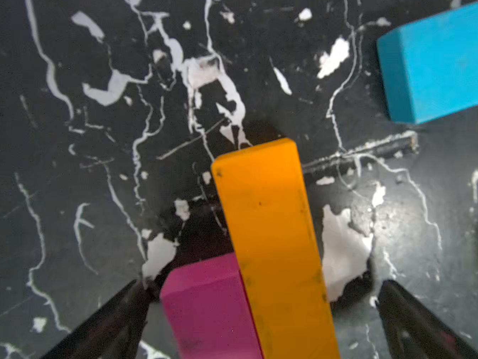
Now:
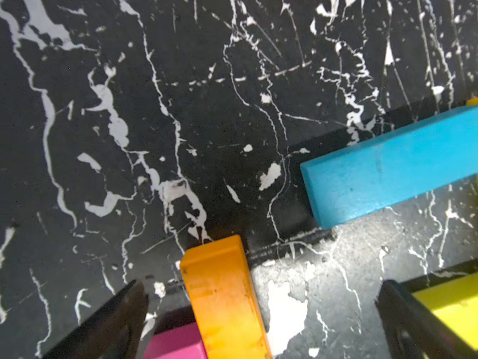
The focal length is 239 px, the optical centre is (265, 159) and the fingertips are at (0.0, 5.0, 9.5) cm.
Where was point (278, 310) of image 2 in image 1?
[334, 244]
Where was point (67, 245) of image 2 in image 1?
[62, 143]
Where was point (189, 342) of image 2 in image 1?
[223, 275]
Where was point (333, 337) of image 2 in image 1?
[403, 283]
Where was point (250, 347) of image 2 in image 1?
[303, 283]
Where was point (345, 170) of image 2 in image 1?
[454, 35]
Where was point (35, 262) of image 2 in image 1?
[21, 164]
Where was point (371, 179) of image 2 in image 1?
out of view
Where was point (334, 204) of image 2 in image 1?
[433, 85]
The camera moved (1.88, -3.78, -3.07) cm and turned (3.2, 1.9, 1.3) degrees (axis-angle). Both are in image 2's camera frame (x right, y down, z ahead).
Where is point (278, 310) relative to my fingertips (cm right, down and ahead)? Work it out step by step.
Match in image 1: (334, 244)
Lens distortion: small, but non-square pixels can throw off triangulation
Depth by eye ≈ 12.7 cm
Right of the camera ≈ 0.7 cm
Down from the camera ≈ 7.5 cm
From the fingertips = (right, down, depth) − fingertips = (0.7, 7.5, 12.7) − (0.0, 5.0, 9.5) = (0.7, 2.5, 3.2) cm
Between the fingers? no
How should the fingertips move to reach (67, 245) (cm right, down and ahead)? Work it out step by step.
Match in image 1: (62, 143)
Lens distortion: small
Corrected for the turn = (62, 143) rotated by (-3.2, -1.9, -1.3) degrees = (48, 161)
Disparity in y = 161 − 245 = -84 px
Pixels from centre = 161 − 159 = 2 px
Depth = (focal length × move down − pixels from centre × move ahead) ÷ disparity = (239 × (-3.78) − 2 × (-3.07)) ÷ (-84) = (-903.42 − (-6.14)) ÷ (-84) = -897.28 ÷ (-84) = 10.7 cm
Right of the camera ≈ -8.9 cm
Down from the camera ≈ 3.6 cm
From the fingertips = (right, down, depth) − fingertips = (-8.9, 3.6, 10.7) − (0.0, 5.0, 9.5) = (-8.9, -1.4, 1.2) cm
Between the fingers? no
